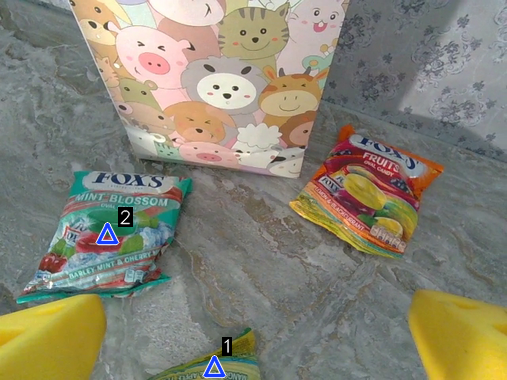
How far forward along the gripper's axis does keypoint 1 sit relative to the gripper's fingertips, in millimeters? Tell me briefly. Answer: That'd be 96 mm.
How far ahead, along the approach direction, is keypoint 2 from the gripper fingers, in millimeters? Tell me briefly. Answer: 184 mm forward.
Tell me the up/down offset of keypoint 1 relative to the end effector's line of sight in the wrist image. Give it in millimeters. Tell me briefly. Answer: 164 mm down in the wrist view.
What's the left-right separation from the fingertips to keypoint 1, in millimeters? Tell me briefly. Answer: 33 mm to the left to line up with keypoint 1.
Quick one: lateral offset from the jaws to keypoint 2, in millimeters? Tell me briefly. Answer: Probably 144 mm to the left.
